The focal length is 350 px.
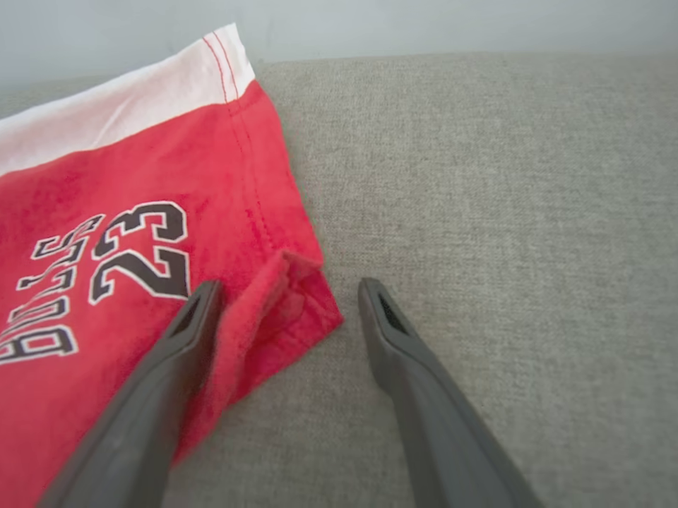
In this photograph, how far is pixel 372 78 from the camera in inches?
5.88

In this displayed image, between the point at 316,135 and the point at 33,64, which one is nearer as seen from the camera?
the point at 316,135

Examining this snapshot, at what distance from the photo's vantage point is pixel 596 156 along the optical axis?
0.120 metres

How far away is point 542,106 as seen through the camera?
0.134 metres

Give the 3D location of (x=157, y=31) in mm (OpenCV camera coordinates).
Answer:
(-168, -208, 314)

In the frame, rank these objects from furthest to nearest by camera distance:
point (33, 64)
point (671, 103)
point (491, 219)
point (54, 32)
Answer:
point (33, 64) > point (54, 32) > point (671, 103) > point (491, 219)

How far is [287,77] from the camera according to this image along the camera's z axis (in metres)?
0.159

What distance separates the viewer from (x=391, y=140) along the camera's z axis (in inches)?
5.13

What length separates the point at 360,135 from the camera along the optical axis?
133 mm

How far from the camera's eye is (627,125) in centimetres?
12.6

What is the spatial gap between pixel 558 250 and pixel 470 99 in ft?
0.224

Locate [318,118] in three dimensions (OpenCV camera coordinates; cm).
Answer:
(-0.9, -5.4, 14.1)

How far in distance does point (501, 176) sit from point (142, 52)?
36.9 centimetres

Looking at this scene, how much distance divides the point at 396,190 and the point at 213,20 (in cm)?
29.1

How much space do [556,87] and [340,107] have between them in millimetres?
80

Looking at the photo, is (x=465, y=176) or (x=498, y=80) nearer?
(x=465, y=176)

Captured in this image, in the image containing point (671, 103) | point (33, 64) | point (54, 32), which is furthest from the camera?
point (33, 64)

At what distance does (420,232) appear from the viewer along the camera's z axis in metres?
0.108

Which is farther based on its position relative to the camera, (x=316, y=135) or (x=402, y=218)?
(x=316, y=135)

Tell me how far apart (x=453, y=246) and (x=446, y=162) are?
0.034 meters

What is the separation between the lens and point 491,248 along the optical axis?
0.103m

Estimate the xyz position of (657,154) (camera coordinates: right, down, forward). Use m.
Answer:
(0.100, -0.031, 0.118)

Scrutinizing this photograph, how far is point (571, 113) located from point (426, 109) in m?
0.050
